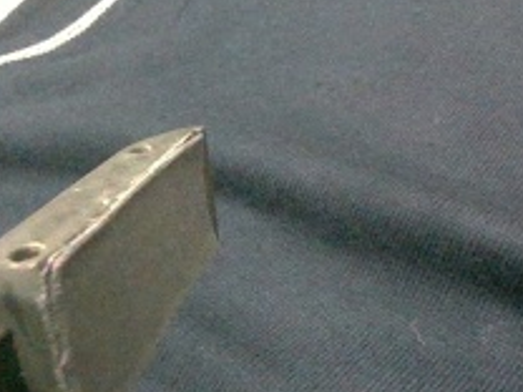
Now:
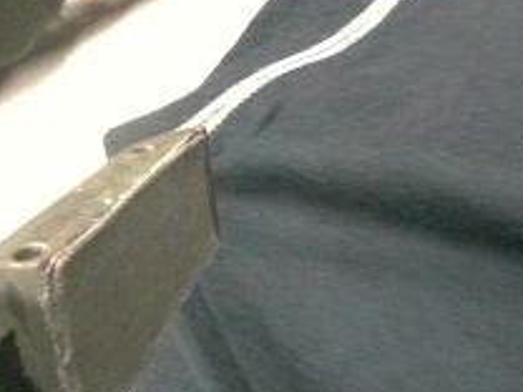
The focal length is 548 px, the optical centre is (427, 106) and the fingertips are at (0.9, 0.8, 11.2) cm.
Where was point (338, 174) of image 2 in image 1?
[9, 143]
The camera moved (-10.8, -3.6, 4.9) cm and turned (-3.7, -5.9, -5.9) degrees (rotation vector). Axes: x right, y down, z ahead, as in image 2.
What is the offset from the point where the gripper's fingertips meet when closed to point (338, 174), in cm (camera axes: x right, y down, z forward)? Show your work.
Same point in image 1: (9, 143)
Lens distortion: small
Corrected for the turn = (9, 143) rotated by (3.7, 5.9, 5.9) degrees = (92, 69)
Parallax in x = 92 − 338 = -246 px
Pixels from centre = 92 − 427 = -335 px
Depth = (focal length × move right − pixels from centre × move ahead) ÷ parallax = (548 × (-10.8) − (-335) × 4.9) ÷ (-246) = (-5918.4 − (-1641.5)) ÷ (-246) = -4276.9 ÷ (-246) = 17.4 cm
Right of the camera = (x − centre x) × depth ÷ focal length = (338 − 427) × 17.4 ÷ 548 = -2.8 cm
Down from the camera = (y − centre y) × depth ÷ focal length = (174 − 106) × 17.4 ÷ 548 = 2.2 cm
From the fingertips = (right, down, depth) − fingertips = (-2.8, 2.2, 17.4) − (0.9, 0.8, 11.2) = (-3.7, 1.4, 6.2) cm
Would the fingertips close on that exact spot? no
